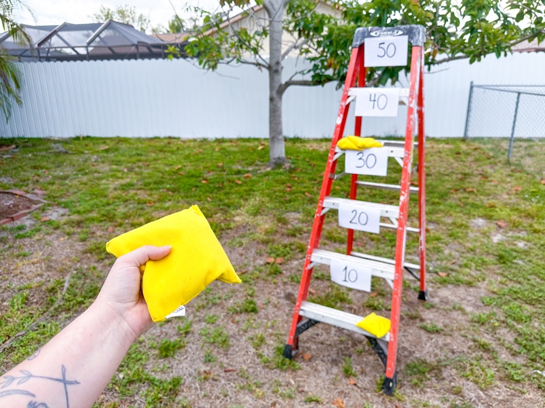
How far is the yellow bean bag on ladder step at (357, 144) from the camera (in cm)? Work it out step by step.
Edges: (336, 143), (382, 144)
Physical span ≈ 27.6 cm
Apparent span = √((382 − 336)² + (144 − 143)²) = 46 px
Focal length ≈ 380 px
Distance = focal length × physical span / apparent span = 380 × 27.6 / 46 = 228.0 cm
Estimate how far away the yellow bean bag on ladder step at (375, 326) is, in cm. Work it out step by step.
Edges: (363, 318), (388, 332)
Physical span ≈ 17.1 cm
Apparent span = √((388 − 363)² + (332 − 318)²) = 29 px
Distance = focal length × physical span / apparent span = 380 × 17.1 / 29 = 224.1 cm
